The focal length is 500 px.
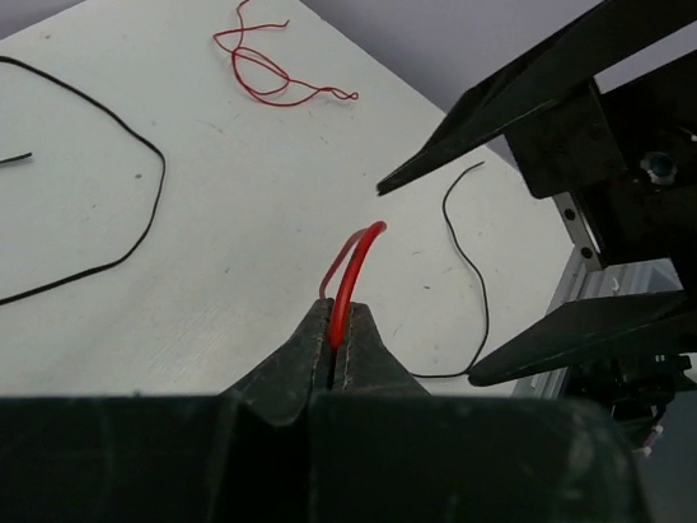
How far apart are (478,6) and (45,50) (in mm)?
535

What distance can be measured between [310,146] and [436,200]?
18.1 cm

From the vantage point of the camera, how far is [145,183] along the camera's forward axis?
0.539m

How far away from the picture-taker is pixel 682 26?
0.143 m

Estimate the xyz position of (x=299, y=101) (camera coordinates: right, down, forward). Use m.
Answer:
(-0.065, -0.212, 0.661)

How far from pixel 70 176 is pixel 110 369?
0.207m

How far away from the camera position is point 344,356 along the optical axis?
10.1cm

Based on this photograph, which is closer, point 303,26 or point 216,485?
point 216,485

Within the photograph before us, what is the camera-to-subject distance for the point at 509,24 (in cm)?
65.3

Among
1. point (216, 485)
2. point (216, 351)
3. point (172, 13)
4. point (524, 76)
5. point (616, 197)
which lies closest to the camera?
point (216, 485)

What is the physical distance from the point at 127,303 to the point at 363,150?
347 millimetres

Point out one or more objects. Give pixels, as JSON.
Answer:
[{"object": "red cable", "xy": [349, 276]}, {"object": "black cable", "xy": [162, 177]}]

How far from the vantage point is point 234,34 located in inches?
26.46

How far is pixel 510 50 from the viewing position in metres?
0.677

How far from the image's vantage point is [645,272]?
0.750 metres

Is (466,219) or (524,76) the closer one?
(524,76)

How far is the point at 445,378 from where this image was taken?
1.834 ft

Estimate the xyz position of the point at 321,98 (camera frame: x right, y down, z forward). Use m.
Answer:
(-0.037, -0.221, 0.676)
